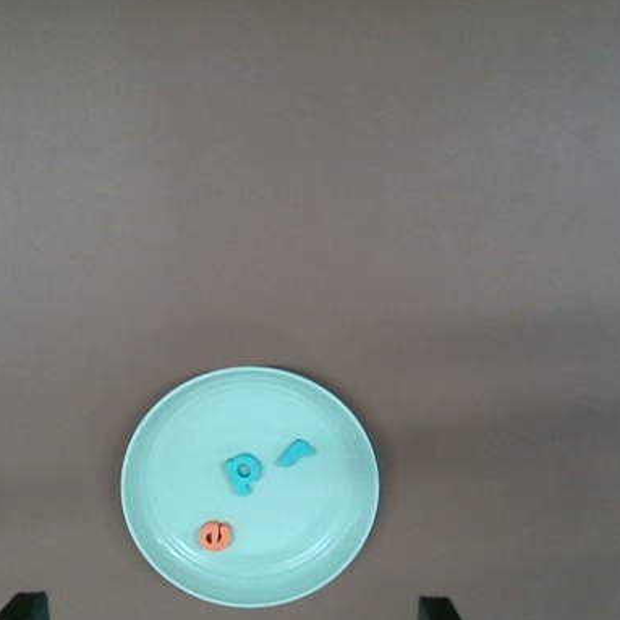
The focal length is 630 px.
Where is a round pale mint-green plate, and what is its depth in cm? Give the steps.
Position in the image: (303, 518)
Opposite edges: (122, 487), (377, 487)
Apparent size = 377 - 122 = 255 px
True size ≈ 19.7 cm
Distance = focal length · true size / apparent size = 630 · 19.7 / 255 = 48.7 cm
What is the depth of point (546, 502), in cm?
51.9
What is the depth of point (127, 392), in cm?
49.0
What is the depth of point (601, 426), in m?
0.505
